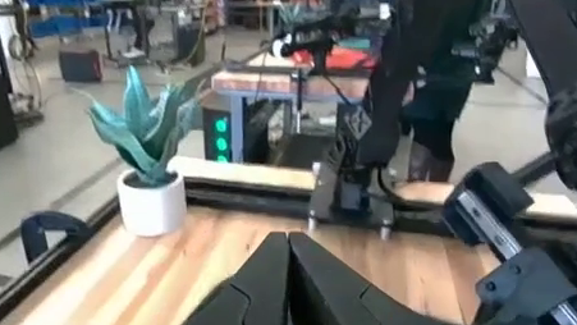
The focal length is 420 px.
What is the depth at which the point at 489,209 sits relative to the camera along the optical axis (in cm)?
27.6

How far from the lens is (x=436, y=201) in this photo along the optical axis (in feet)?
2.20

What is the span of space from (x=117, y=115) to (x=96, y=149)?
299.6cm

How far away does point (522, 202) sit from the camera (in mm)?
266

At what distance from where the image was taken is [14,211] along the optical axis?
229.1 cm

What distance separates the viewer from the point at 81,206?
237.5 cm

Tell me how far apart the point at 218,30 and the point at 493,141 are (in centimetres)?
330.6

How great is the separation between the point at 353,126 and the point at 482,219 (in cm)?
32.5

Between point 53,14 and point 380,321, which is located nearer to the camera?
point 380,321

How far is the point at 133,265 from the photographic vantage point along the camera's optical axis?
52.5 centimetres

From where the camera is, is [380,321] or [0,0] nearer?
[380,321]

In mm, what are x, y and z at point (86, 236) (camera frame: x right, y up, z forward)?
(-290, -105, 567)

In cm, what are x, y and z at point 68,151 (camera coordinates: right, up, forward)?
(-174.4, 8.8, 314.1)

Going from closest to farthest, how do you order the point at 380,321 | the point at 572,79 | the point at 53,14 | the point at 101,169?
the point at 380,321 → the point at 572,79 → the point at 101,169 → the point at 53,14

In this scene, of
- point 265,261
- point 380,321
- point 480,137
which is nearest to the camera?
point 380,321

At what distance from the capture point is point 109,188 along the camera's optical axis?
8.506 ft

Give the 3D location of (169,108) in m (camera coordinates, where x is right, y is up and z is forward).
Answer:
(-0.153, 0.069, 0.521)

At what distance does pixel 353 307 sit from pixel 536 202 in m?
0.72

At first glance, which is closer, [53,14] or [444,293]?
[444,293]

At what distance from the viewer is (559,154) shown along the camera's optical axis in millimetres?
301

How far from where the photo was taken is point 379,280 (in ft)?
1.71

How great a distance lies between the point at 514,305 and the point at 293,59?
162.4cm

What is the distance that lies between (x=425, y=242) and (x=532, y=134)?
10.880 feet
